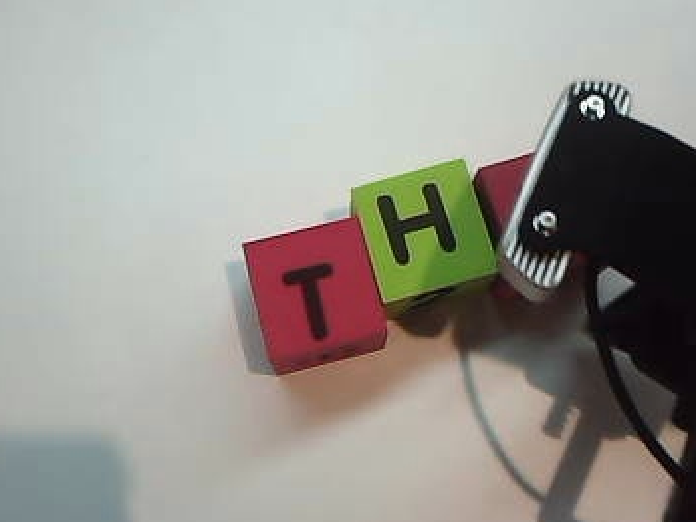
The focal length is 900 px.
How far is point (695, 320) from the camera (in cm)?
30.1
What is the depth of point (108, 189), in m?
0.43
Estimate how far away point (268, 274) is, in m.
0.37
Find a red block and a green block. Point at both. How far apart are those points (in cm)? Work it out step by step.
Red block: pixel (314, 298), depth ≈ 36.6 cm
Green block: pixel (425, 229), depth ≈ 37.3 cm
Gap in the image plane ≈ 5.4 cm
Depth gap = 37.3 − 36.6 = 0.7 cm
Straight-line distance = √(gap in the image plane² + depth gap²) = √(5.4² + 0.7²) = 5.4 cm
